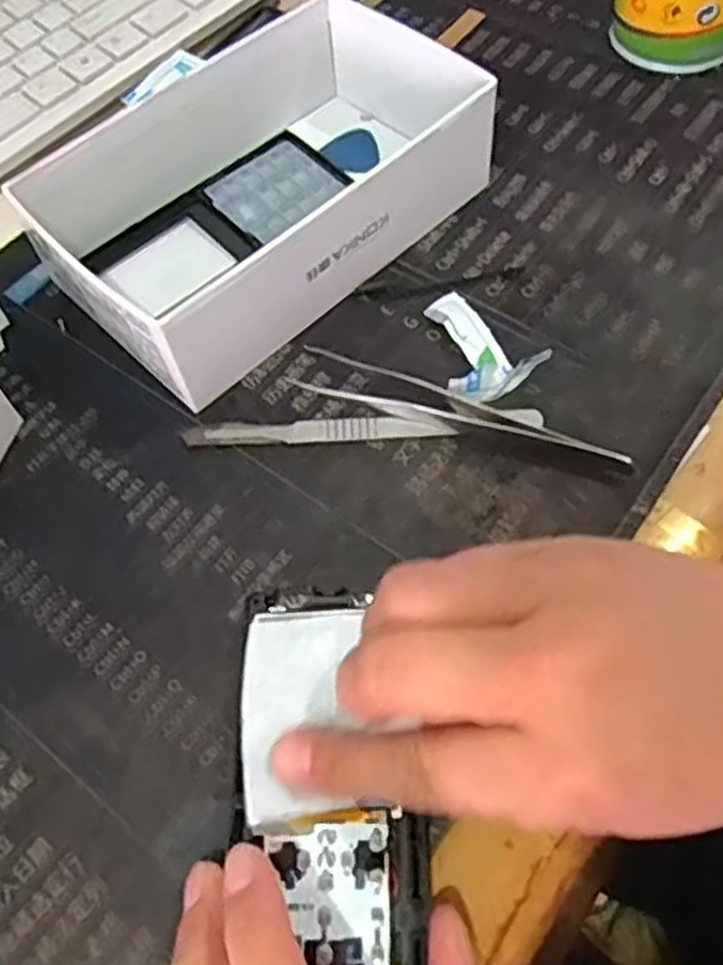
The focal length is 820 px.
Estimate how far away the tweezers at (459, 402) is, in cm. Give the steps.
Opposite edges: (303, 345), (631, 466)
Actual size across the view ~ 13.0 cm
Apparent size = sqrt((631 - 303)**2 + (466 - 345)**2) = 350 px
Distance = focal length * actual size / apparent size = 820 * 13.0 / 350 = 30.5 cm
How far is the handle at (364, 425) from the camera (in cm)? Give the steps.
Opposite edges: (182, 438), (544, 420)
Actual size across the view ~ 13.6 cm
Apparent size = sqrt((544 - 182)**2 + (438 - 420)**2) = 362 px
Distance = focal length * actual size / apparent size = 820 * 13.6 / 362 = 30.8 cm
